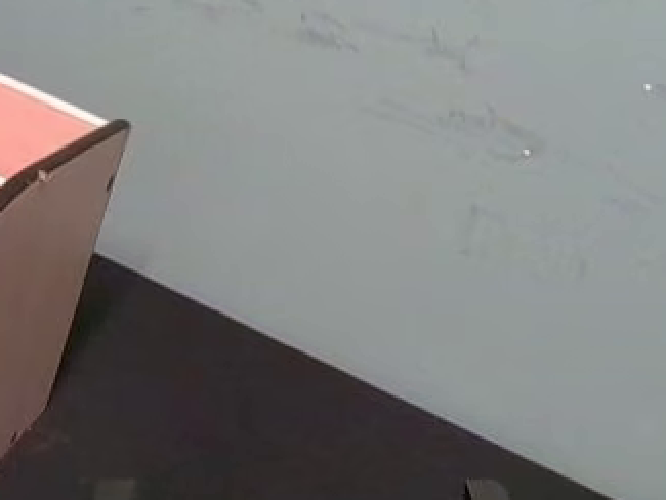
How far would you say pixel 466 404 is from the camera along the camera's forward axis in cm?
47.2

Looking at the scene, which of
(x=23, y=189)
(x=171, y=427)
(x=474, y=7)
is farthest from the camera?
(x=474, y=7)

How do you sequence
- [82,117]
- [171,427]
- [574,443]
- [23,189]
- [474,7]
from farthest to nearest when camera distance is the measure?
[574,443]
[474,7]
[171,427]
[82,117]
[23,189]

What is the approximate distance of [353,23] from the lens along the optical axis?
0.41 m

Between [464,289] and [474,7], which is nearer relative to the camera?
[474,7]

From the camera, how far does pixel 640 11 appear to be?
38.3cm

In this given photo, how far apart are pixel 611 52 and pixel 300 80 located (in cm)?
15.2

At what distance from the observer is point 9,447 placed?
312 mm

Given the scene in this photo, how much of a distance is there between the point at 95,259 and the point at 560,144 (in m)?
0.26

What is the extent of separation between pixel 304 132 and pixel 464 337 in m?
0.14

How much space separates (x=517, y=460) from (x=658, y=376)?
0.285 feet

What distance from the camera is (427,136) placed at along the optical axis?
42.2cm

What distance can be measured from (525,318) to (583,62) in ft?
0.45

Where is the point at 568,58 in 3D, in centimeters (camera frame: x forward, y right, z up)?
(39.6, 11.2, 9.2)

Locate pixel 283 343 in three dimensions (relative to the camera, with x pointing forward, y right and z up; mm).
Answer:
(481, -30, -56)

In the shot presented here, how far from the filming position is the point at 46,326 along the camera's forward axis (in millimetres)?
291

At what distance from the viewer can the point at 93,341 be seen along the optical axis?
0.40 metres

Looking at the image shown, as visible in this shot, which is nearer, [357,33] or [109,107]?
[357,33]

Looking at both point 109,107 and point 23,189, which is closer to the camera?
point 23,189

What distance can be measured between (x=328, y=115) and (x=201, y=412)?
0.17m

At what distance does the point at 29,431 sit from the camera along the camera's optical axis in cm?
32.6

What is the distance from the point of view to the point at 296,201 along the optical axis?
17.69 inches

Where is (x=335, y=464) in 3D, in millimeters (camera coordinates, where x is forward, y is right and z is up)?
(386, 0, -102)
